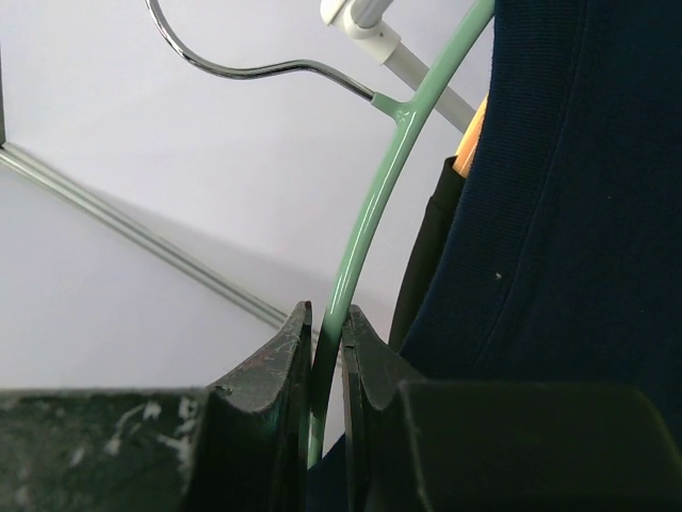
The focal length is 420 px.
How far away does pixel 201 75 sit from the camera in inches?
22.98

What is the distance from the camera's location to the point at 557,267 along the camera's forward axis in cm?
12.2

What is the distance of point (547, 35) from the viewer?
107 mm

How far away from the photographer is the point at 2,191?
0.824 m

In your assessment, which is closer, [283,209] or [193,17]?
[193,17]

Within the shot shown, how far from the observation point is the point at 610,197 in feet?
0.387

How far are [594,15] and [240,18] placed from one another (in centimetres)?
50.2

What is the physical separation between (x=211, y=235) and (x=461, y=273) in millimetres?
811

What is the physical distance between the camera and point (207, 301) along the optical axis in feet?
3.178

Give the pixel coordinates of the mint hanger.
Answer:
(375, 197)

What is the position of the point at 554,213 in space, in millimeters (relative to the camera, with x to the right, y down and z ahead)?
(60, -13, 117)

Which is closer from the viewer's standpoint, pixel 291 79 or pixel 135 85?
pixel 291 79

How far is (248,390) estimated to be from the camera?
0.257 feet

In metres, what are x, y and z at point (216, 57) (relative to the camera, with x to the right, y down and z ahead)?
(-0.166, -0.272, 0.556)

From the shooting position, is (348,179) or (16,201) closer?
(348,179)

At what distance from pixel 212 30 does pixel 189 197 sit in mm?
344

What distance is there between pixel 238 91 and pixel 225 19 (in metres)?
0.094

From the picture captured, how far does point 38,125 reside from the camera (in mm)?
768
